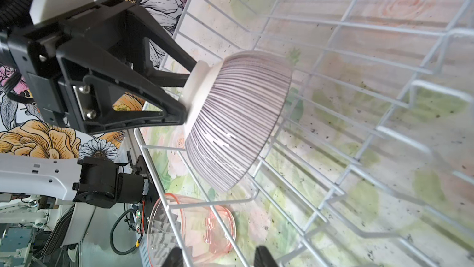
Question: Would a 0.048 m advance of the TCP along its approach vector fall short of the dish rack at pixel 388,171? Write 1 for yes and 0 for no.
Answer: 1

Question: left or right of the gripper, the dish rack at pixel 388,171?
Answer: Confirmed: right.

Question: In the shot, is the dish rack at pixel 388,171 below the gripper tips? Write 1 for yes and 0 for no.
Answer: 0.

